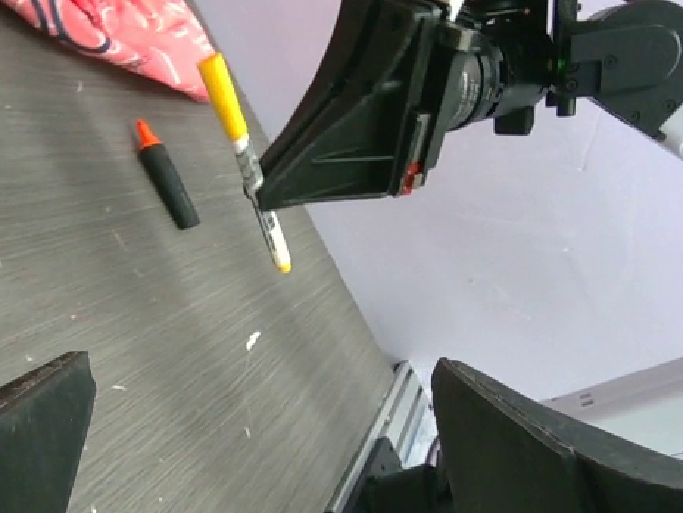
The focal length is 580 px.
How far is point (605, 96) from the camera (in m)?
0.330
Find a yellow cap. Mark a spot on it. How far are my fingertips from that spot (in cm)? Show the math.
Where the fingertips would meet: pixel (261, 368), depth ≈ 14.9 cm
Yellow cap: pixel (215, 72), depth ≈ 25.4 cm
Ahead = object depth − fingertip depth = 25.4 − 14.9 = 10.5 cm
Right of the fingertips ≈ -2.2 cm
Down from the fingertips ≈ -11.8 cm
Straight-line distance = √(ahead² + right² + down²) = √(10.5² + (-2.2)² + (-11.8)²) = 15.9 cm
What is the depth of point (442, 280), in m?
0.761
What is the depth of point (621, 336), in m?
0.699
